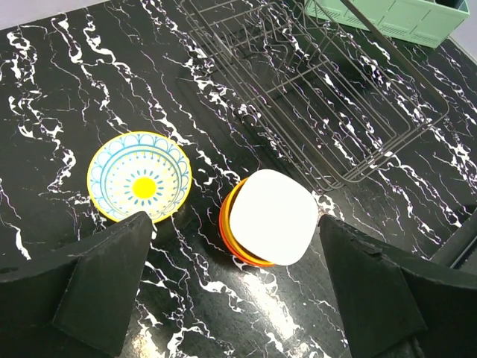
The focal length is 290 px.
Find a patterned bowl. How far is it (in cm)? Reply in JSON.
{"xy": [139, 171], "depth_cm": 39.9}
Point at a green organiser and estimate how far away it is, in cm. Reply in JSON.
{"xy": [425, 22], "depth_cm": 61.8}
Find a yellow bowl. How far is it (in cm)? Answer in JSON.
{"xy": [227, 204], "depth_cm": 34.3}
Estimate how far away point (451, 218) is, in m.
0.508
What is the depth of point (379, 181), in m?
0.506
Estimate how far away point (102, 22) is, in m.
0.511
